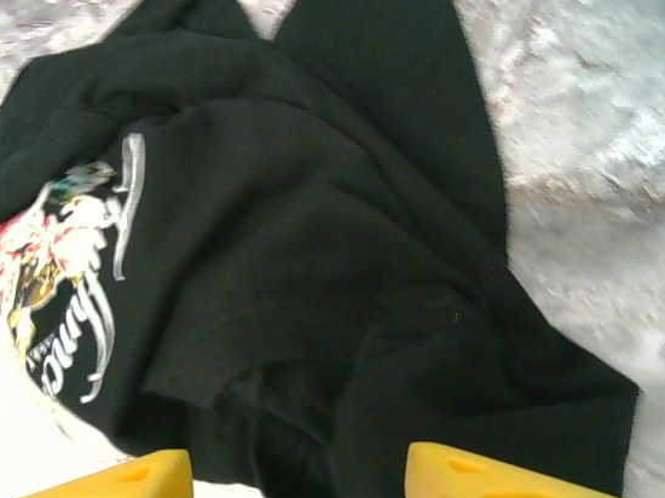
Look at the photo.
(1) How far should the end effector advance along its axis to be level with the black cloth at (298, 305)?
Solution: 10.7 cm
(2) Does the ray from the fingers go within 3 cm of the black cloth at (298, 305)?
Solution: yep
